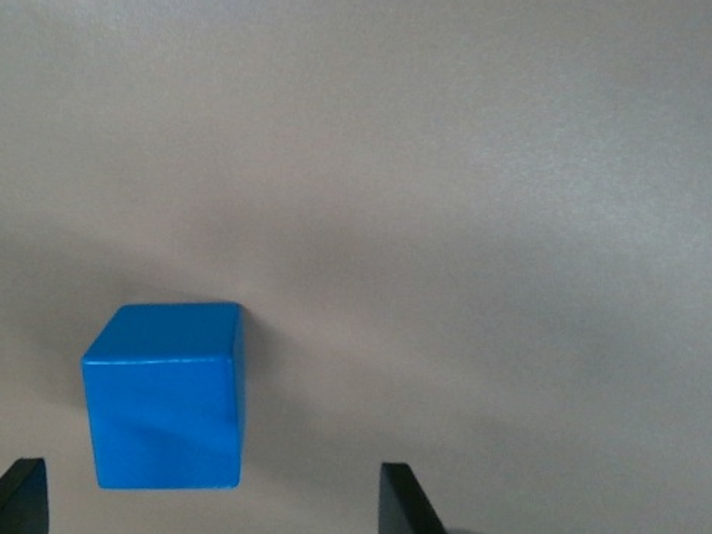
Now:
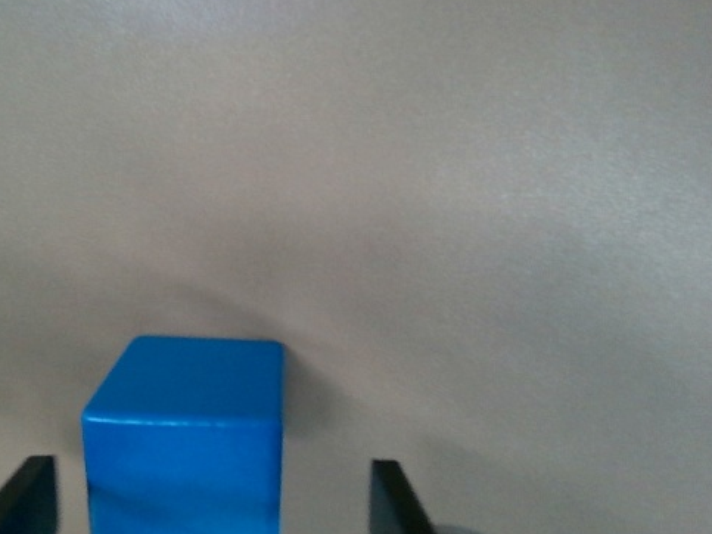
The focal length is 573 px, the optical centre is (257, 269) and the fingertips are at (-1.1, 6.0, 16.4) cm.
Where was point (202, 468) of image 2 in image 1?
[176, 395]
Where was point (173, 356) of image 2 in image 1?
[152, 317]
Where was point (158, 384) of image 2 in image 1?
[140, 337]
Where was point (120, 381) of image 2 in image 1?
[110, 336]
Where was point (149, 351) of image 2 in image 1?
[133, 315]
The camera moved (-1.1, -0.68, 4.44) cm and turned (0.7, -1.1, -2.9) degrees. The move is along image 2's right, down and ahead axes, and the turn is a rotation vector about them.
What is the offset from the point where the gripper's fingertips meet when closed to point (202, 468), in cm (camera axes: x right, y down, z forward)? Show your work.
In image 1: (176, 395)
Lens distortion: small
With the camera's turn undone = (176, 395) rotated by (-0.7, 1.1, 2.9) degrees = (181, 398)
Parallax in y = 398 − 468 = -70 px
Pixels from centre = 398 − 269 = 129 px
Depth = (focal length × move down − pixels from centre × move ahead) / parallax = (573 × (-0.68) − 129 × 4.44) / (-70) = (-389.64 − 572.76) / (-70) = -962.4 / (-70) = 13.7 cm
Right of the camera = (x − centre x) × depth / focal length = (202 − 257) × 13.7 / 573 = -1.3 cm
Down from the camera = (y − centre y) × depth / focal length = (468 − 269) × 13.7 / 573 = 4.8 cm
From the fingertips = (right, down, depth) − fingertips = (-1.3, 4.8, 13.7) − (-1.1, 6.0, 16.4) = (-0.2, -1.2, -2.7) cm
Between the fingers? maybe
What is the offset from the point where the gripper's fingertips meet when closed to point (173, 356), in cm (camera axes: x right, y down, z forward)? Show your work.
In image 1: (152, 317)
Lens distortion: small
With the camera's turn undone = (152, 317) rotated by (-0.7, 1.1, 2.9) degrees = (161, 319)
Parallax in y = 319 − 356 = -37 px
Pixels from centre = 319 − 269 = 50 px
Depth = (focal length × move down − pixels from centre × move ahead) / parallax = (573 × (-0.68) − 50 × 4.44) / (-37) = (-389.64 − 222) / (-37) = -611.64 / (-37) = 16.5 cm
Right of the camera = (x − centre x) × depth / focal length = (173 − 257) × 16.5 / 573 = -2.4 cm
Down from the camera = (y − centre y) × depth / focal length = (356 − 269) × 16.5 / 573 = 2.5 cm
From the fingertips = (right, down, depth) − fingertips = (-2.4, 2.5, 16.5) − (-1.1, 6.0, 16.4) = (-1.3, -3.5, 0.1) cm
Between the fingers? no
